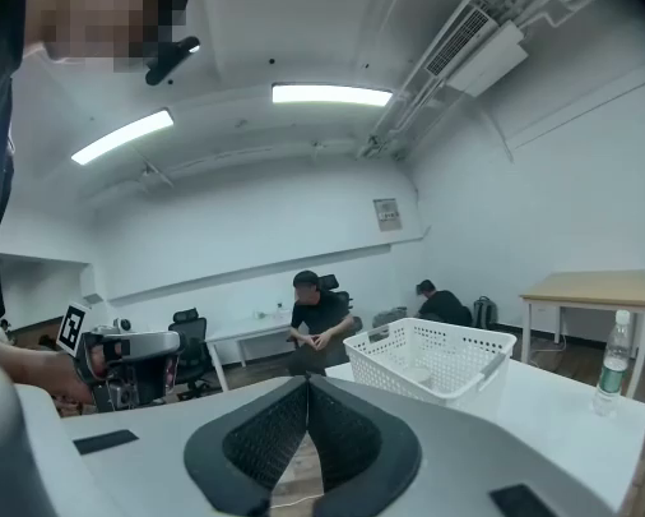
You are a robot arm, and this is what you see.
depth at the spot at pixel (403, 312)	2.91 meters
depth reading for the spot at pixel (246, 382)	2.06 meters
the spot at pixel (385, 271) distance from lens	3.22 meters
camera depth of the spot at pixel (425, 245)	3.41 meters
